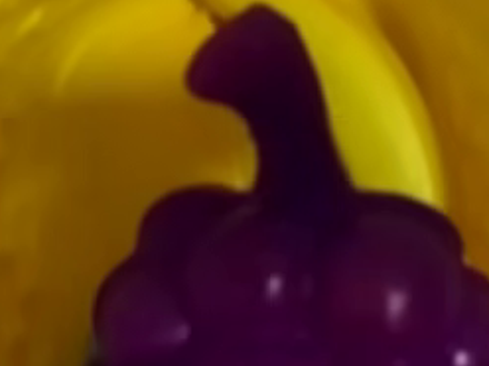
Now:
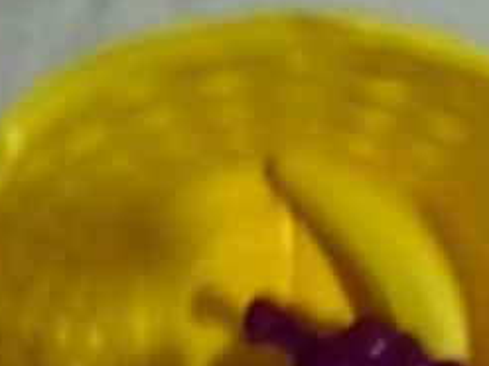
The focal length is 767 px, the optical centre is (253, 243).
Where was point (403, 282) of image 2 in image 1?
[363, 79]
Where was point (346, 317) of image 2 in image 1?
hidden
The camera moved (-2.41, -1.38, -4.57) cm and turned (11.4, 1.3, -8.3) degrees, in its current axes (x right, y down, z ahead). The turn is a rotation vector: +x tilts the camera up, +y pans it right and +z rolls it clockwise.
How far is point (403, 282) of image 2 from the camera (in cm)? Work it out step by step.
Same point in image 1: (363, 79)
Lens distortion: small
With the camera's turn undone = (363, 79) rotated by (-11.4, -1.3, 8.3) degrees = (354, 250)
Disparity in x = 354 − 403 = -49 px
Pixels from centre = 354 − 253 = 101 px
Depth = (focal length × move right − pixels from centre × move ahead) ÷ disparity = (767 × (-2.41) − 101 × (-4.57)) ÷ (-49) = (-1848.47 − (-461.57)) ÷ (-49) = -1386.9 ÷ (-49) = 28.3 cm
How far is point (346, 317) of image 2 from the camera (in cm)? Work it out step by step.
Same point in image 1: hidden, so can't triangulate
Depth by eye ≈ 30.0 cm
